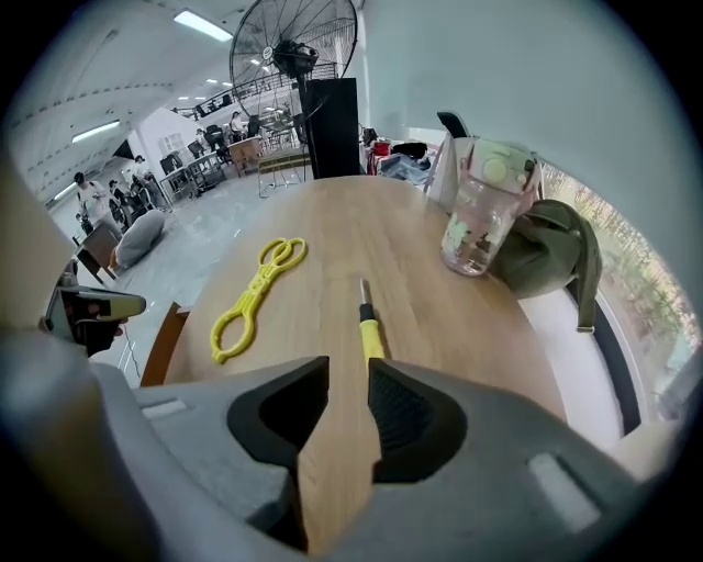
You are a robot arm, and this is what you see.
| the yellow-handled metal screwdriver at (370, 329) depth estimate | 6.4 inches |
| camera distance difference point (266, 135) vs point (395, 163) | 109.0 inches |
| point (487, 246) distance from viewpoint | 6.8 inches |
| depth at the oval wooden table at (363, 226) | 12.6 inches |
